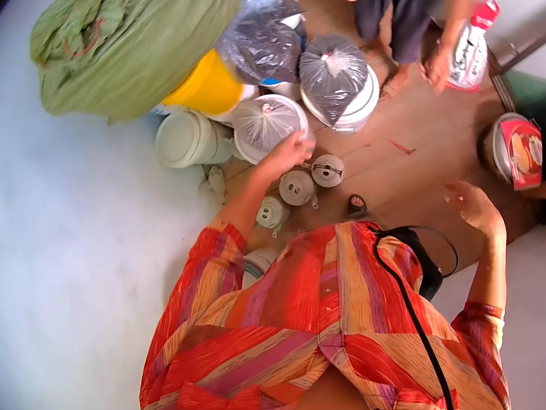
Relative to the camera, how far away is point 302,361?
176 mm

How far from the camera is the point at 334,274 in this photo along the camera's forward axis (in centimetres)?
30.6

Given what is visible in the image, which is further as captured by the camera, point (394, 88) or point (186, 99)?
point (394, 88)

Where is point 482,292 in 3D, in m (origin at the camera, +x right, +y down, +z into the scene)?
(0.343, 0.145, 0.265)

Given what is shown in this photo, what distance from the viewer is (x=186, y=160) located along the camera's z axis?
3.935ft

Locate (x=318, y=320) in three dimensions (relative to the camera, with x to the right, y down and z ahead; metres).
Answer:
(0.043, 0.115, 0.217)

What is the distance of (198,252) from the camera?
1.205ft

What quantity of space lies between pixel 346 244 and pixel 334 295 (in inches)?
6.51

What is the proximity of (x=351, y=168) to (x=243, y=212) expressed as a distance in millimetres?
948

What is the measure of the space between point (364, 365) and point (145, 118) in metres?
1.356

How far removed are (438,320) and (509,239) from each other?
142.0 centimetres

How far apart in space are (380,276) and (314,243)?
17.6 cm

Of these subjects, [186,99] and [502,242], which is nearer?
[502,242]

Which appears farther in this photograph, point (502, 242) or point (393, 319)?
point (502, 242)

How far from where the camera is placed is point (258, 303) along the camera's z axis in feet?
0.784

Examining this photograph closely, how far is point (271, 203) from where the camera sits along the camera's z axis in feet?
4.137

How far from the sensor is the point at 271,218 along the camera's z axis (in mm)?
1261

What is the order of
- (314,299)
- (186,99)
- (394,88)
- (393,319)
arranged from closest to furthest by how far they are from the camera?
(393,319) < (314,299) < (186,99) < (394,88)

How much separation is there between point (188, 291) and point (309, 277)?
16.2 centimetres

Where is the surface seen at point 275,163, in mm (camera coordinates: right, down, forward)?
(4, -77, 447)

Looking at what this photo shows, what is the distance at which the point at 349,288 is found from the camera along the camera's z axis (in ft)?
0.871

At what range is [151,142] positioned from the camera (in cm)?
121.0

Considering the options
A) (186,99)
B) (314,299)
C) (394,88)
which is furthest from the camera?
(394,88)
